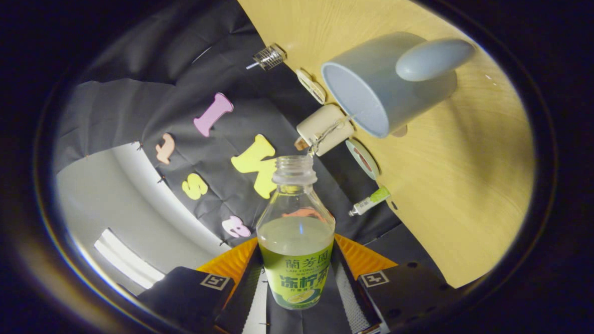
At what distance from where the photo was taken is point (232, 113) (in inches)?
30.43

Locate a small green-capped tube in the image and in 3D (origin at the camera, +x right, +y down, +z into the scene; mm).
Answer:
[370,201], at (310, 164, 614)

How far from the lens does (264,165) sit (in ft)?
2.819

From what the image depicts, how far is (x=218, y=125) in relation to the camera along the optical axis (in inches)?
31.92

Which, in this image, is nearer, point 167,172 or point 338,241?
point 338,241

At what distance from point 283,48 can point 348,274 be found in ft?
2.028

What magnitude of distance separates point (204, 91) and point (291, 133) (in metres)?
0.614

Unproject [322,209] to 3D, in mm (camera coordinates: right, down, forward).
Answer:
(19, 36, 114)

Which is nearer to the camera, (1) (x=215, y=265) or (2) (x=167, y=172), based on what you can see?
(1) (x=215, y=265)

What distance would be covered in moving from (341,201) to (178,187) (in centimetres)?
112.1

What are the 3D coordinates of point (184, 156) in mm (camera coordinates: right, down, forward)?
(-718, -82, 852)

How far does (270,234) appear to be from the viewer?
0.102m

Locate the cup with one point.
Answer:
(388, 83)

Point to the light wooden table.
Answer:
(453, 186)

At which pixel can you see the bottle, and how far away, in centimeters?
[296, 246], 9.6 centimeters

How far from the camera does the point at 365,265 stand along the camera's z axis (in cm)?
7.9

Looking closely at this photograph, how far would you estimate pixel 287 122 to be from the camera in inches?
29.96

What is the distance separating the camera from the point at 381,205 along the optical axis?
2.869ft

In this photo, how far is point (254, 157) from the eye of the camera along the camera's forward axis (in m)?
0.850

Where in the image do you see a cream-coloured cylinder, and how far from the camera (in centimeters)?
(322, 128), 45.2 centimeters

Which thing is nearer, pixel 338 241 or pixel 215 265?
pixel 215 265

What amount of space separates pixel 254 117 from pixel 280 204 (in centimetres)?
76.0
